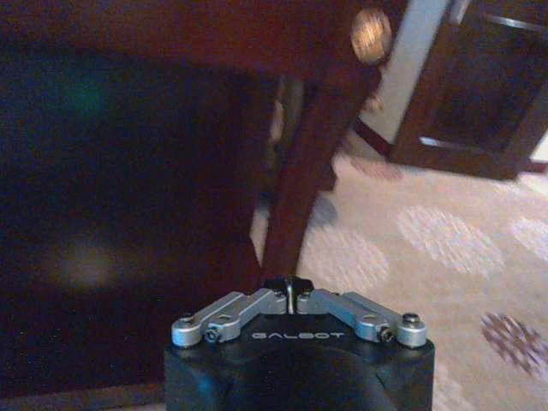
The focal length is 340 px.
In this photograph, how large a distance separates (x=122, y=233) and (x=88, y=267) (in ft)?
0.36

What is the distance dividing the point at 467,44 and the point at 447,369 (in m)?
1.54

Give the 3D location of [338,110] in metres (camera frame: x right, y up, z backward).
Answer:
(0.088, 0.126, -0.431)

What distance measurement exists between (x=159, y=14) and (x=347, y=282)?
0.95 m

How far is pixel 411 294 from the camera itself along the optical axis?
1080 mm

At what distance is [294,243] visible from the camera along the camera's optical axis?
0.59m

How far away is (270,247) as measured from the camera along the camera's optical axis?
590 mm

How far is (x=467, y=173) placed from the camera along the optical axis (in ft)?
6.63

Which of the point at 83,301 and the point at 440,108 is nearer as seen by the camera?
the point at 83,301

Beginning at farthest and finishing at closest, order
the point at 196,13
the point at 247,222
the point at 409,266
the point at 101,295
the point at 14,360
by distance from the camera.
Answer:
1. the point at 409,266
2. the point at 247,222
3. the point at 101,295
4. the point at 14,360
5. the point at 196,13

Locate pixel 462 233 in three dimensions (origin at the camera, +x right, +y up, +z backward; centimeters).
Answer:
(83.7, -11.1, -145.1)

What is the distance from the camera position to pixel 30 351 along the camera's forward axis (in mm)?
683

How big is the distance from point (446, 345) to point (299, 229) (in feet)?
2.19

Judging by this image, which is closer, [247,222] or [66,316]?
[66,316]

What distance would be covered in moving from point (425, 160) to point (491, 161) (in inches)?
16.11

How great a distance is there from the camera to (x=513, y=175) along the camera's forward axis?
2065 mm

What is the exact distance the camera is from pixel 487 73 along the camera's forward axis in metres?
1.73

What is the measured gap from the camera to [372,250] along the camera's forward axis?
1.24 meters

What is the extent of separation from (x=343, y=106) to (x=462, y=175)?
1.92 metres

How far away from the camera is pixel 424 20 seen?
175.5 cm

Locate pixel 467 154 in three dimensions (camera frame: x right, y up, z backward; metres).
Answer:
(1.168, 0.316, -1.970)

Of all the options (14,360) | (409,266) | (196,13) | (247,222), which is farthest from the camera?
(409,266)
